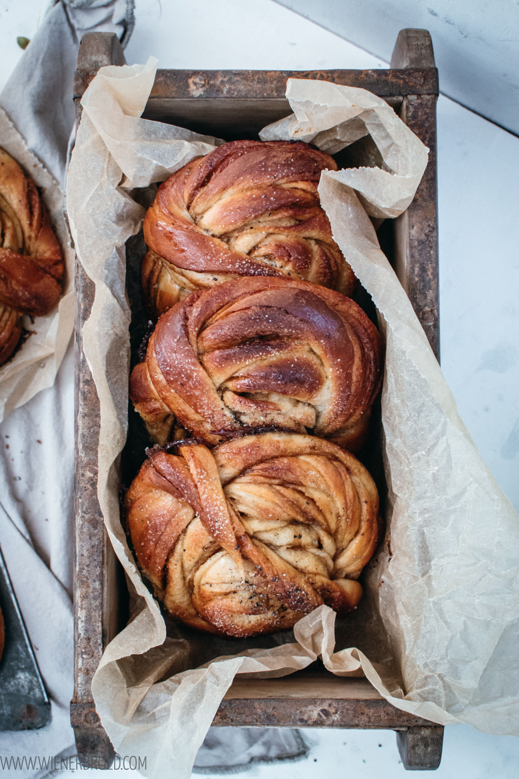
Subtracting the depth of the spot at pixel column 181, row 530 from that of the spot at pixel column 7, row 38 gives 12.3 cm.
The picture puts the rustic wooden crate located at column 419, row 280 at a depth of 37.5 cm.
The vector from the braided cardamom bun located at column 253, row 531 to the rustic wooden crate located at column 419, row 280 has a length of 13.0 cm.
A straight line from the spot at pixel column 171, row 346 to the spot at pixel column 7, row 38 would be 24.6 cm long.
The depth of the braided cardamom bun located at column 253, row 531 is 36.1 cm.
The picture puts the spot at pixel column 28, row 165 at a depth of 48.8 cm.
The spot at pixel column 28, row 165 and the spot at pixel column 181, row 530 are 24.4 cm apart.
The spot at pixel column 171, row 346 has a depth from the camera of 36.0 cm.
